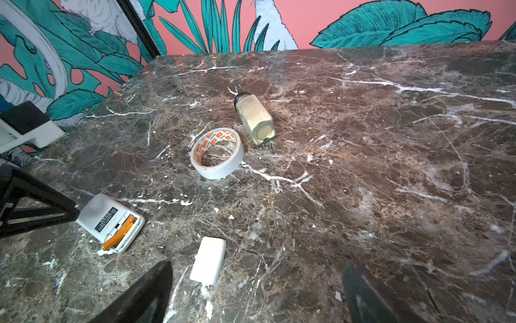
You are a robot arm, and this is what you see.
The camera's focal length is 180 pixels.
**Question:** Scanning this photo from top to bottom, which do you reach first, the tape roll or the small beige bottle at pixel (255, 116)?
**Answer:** the small beige bottle

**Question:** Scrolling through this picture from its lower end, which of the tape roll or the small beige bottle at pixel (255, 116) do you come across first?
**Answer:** the tape roll

